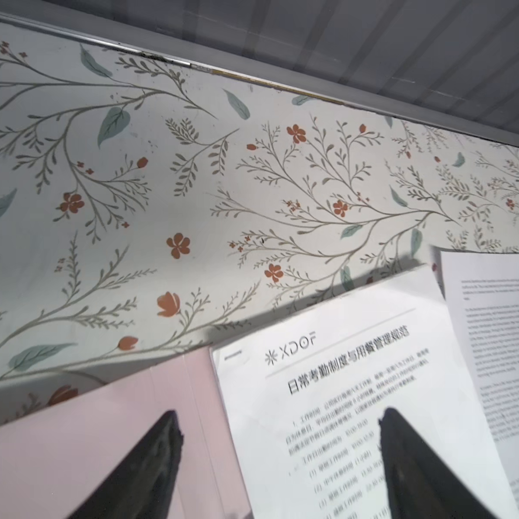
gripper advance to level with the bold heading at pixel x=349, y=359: 113 mm
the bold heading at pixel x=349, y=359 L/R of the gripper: right
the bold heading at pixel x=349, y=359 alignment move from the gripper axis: 58 mm to the right, 84 mm down
